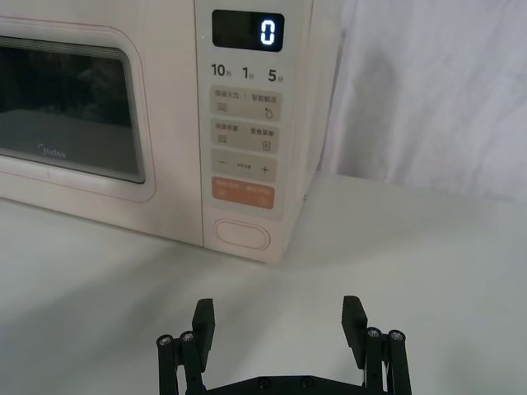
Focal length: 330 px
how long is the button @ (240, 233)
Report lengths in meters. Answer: It's 0.057 meters long.
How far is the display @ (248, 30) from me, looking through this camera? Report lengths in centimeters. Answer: Approximately 22.6 centimeters.
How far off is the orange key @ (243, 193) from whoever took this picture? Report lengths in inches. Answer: It's 11.5 inches away.
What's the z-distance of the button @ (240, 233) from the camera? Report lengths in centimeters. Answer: Close to 31.5 centimeters.
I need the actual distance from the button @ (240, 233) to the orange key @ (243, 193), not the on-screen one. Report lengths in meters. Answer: Looks like 0.045 meters.
